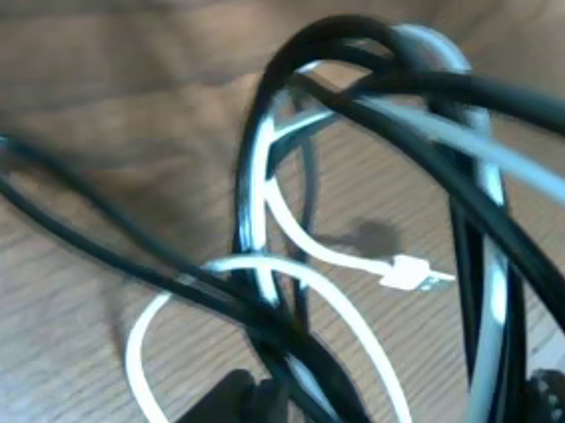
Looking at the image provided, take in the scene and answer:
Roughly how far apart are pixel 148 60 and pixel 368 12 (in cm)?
10.3

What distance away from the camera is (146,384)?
0.669 ft

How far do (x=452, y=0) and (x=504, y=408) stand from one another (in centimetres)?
25.8

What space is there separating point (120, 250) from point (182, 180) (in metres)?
0.03

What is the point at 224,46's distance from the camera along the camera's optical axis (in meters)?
0.22

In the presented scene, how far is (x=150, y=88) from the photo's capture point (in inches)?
8.14

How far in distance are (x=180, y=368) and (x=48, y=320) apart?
1.69 inches

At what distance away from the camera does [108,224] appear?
198mm

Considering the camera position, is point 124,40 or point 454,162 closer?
point 454,162

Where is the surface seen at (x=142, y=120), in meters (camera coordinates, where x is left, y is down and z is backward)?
(0.041, -0.028, -0.205)

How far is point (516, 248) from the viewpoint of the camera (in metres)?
0.08

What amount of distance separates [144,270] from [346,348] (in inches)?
3.56

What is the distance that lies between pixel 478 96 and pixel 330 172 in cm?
16.5

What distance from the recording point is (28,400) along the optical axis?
0.608 ft

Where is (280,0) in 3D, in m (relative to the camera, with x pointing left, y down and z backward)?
(0.000, -0.077, -0.238)

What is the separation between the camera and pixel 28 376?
0.608 ft

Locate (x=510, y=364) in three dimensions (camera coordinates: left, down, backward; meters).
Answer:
(-0.031, 0.021, -0.085)

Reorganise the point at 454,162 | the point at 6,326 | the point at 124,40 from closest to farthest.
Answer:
the point at 454,162 → the point at 6,326 → the point at 124,40

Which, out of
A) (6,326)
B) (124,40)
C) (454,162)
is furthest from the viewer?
(124,40)

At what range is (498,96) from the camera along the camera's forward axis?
0.08 m

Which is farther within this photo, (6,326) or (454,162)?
(6,326)

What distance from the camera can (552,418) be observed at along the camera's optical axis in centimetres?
7.7

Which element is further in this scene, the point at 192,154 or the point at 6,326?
the point at 192,154
